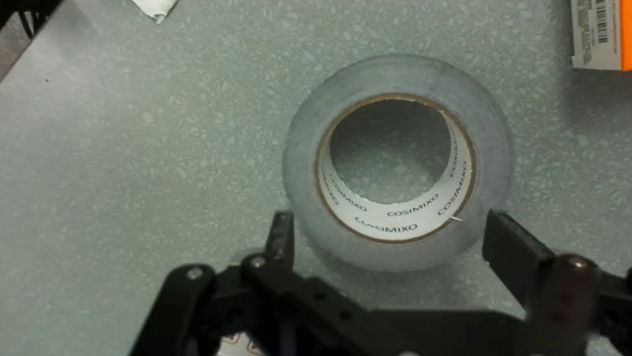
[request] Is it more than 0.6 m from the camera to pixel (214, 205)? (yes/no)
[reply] no
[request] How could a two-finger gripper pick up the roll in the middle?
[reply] Pinch one side of the ring, with one finger inside the hole.
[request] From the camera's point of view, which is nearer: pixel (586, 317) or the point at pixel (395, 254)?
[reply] pixel (586, 317)
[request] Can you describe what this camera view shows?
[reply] A roll of silvery-grey tape lies flat on a speckled grey-green surface, with black gripper fingers reaching in from the bottom of the view. Part of an orange and white box with a barcode shows at the top right, and a bit of something white is at the top edge.
